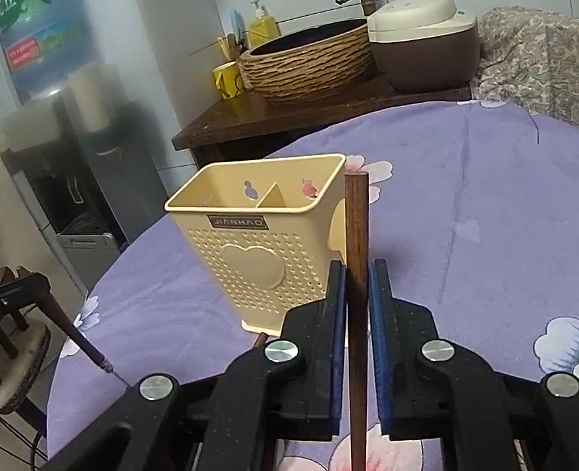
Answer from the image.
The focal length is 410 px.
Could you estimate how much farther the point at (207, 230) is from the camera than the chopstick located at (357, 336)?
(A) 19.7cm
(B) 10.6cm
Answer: A
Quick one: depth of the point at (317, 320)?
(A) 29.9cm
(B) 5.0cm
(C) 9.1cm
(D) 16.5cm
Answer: C
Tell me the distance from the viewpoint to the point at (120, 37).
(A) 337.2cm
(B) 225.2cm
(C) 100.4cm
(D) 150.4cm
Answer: C
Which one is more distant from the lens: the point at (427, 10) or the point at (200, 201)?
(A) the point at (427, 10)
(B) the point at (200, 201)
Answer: A
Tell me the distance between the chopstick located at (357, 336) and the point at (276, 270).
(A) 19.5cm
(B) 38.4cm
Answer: A
